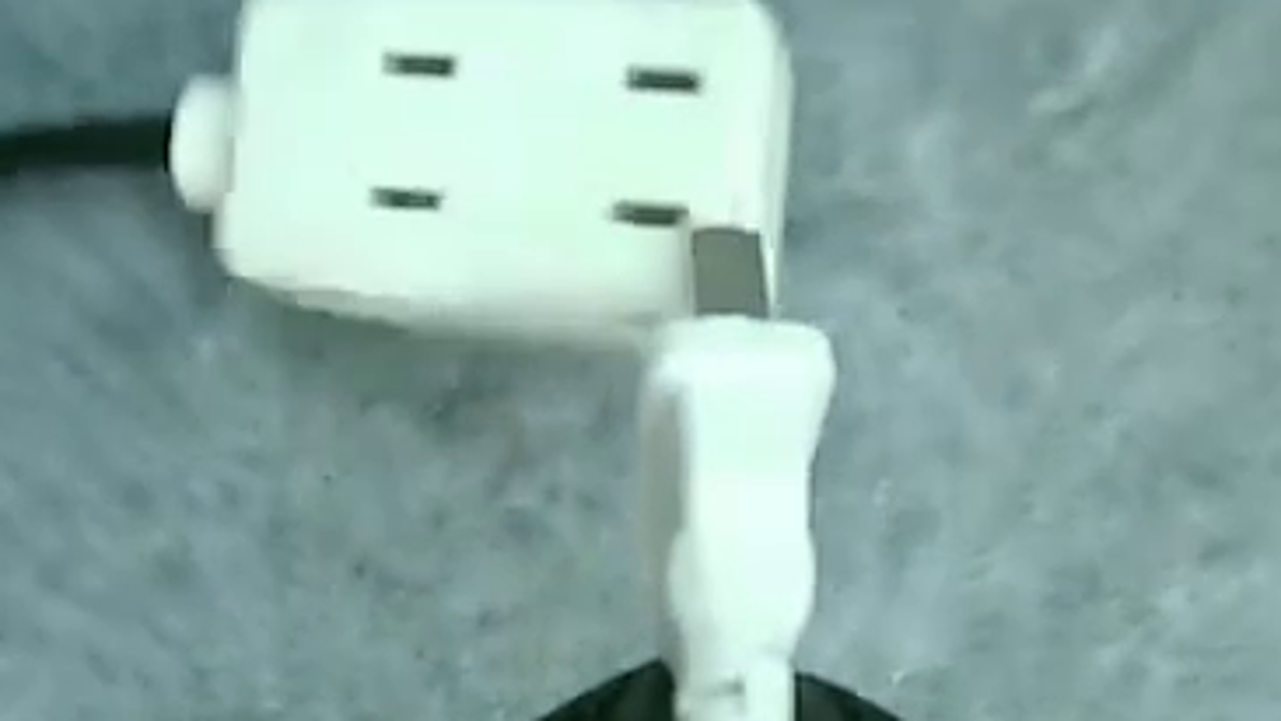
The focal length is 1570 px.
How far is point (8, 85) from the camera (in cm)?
15.9
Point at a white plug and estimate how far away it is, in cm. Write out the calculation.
Position in the image: (432, 152)
Endpoints: (172, 135), (784, 174)
Size in the image = √((784 - 172)² + (174 - 135)²) = 613 px
Physical size ≈ 5.7 cm
Depth = focal length · physical size / size in the image = 1570 · 5.7 / 613 = 14.6 cm
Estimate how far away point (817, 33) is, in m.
0.15
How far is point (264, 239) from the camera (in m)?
0.14
